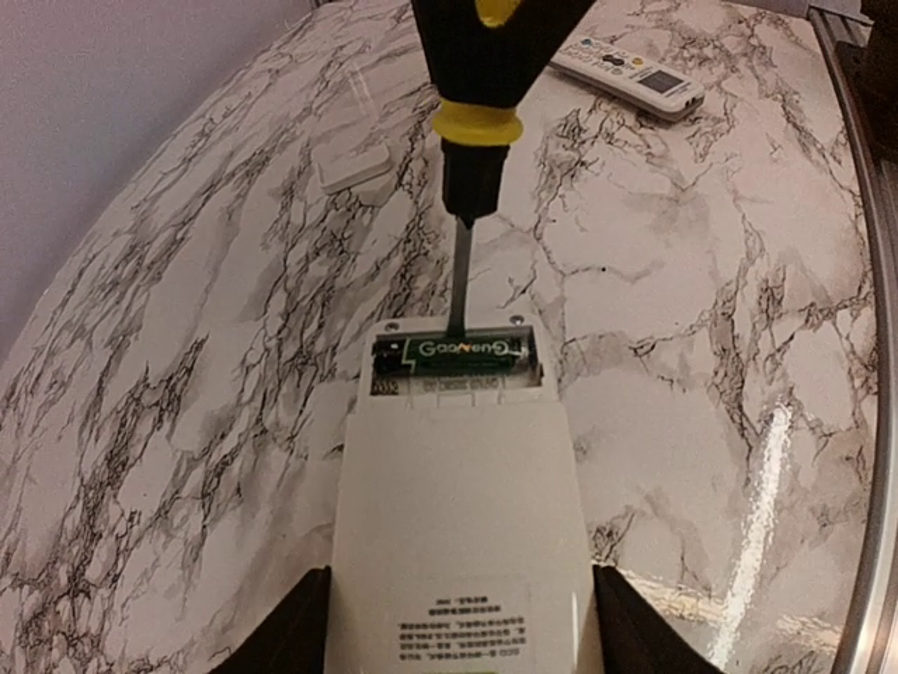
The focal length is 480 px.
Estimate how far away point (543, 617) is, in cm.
7.9
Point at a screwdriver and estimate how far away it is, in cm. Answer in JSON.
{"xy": [487, 48], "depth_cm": 6.9}
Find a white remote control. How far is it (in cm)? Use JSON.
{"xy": [660, 90], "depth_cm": 27.6}
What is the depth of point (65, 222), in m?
0.415
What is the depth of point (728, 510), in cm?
16.8
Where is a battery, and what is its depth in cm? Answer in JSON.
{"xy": [474, 354], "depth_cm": 13.0}
